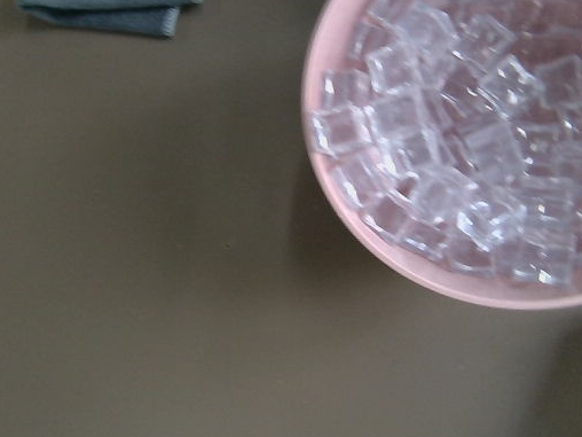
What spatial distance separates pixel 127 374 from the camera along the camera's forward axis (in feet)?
1.21

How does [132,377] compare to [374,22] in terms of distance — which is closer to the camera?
[374,22]

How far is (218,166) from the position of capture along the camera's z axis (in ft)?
1.19

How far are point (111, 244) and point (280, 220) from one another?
0.398ft

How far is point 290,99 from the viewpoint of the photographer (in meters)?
0.36

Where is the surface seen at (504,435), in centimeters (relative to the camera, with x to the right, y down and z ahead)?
(13.0, 13.2, 31.9)

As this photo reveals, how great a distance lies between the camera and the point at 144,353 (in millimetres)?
367

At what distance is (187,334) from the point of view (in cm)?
36.2

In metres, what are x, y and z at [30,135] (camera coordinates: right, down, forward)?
(-0.190, -0.060, 0.391)

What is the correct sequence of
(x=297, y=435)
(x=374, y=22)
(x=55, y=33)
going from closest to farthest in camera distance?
(x=374, y=22), (x=297, y=435), (x=55, y=33)

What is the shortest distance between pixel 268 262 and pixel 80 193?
0.14 meters

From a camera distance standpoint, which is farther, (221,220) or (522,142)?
(221,220)

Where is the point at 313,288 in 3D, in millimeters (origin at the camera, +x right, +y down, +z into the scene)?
(15, 46, 348)

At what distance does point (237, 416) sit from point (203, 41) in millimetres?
256

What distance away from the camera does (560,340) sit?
315 mm

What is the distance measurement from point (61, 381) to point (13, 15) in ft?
0.89

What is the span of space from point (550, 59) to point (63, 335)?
1.195 ft

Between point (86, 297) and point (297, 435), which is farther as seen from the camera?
point (86, 297)

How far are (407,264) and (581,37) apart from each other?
172mm

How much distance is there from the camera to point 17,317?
386 millimetres

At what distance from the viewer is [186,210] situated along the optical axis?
36.6cm

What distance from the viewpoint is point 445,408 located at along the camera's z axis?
12.82 inches

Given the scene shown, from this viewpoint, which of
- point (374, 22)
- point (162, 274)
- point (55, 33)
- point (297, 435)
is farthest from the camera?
point (55, 33)
